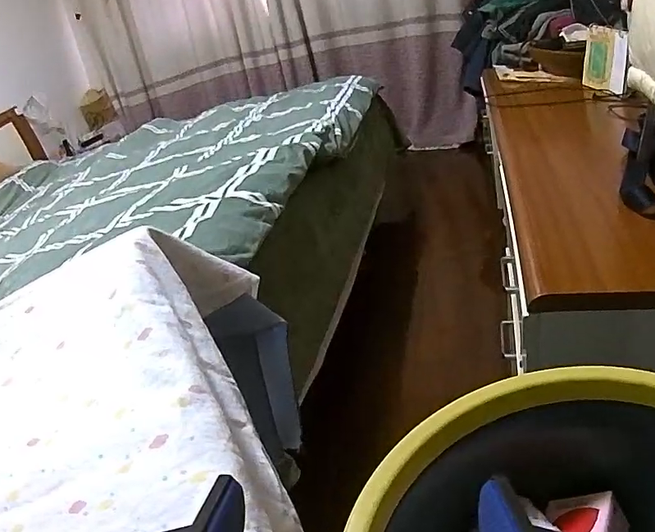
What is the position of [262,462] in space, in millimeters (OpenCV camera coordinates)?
(-40, 115, 281)

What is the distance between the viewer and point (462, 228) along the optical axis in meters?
2.023

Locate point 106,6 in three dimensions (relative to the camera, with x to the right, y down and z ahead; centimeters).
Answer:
(-144.9, -178.0, 280.6)

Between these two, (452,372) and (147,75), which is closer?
(452,372)

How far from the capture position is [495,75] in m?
1.702

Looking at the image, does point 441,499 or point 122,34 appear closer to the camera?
point 441,499

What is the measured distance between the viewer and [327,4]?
2.594 meters

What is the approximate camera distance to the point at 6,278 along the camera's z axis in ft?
3.672

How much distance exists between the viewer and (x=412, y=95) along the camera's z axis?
2.694 m

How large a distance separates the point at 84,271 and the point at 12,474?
18.3cm

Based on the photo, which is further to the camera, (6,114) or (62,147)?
(62,147)

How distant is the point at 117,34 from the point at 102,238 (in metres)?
2.508

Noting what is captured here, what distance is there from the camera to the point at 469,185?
2354 mm

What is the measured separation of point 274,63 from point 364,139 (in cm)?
147.3

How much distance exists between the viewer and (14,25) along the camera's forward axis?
8.406 ft

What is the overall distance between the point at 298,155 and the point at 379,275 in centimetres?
78.9

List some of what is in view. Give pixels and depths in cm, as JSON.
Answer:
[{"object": "wooden sideboard", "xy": [579, 195], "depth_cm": 72.6}, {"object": "yellow-rimmed blue bin", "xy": [579, 392], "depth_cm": 24.5}]

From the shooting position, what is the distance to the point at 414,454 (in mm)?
231
